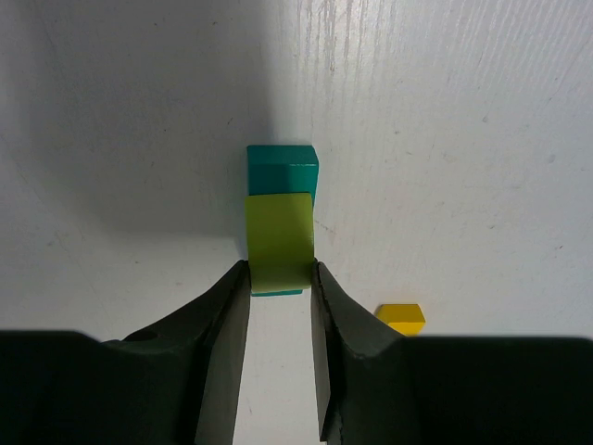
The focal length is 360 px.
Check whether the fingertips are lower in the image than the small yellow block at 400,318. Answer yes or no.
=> No
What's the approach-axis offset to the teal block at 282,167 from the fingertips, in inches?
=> 0.6 inches
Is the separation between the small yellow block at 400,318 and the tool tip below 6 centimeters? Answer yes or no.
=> No
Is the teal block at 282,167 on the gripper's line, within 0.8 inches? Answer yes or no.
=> No
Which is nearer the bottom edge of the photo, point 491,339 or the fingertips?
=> Point 491,339
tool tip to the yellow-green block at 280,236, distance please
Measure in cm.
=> 2.1 centimeters
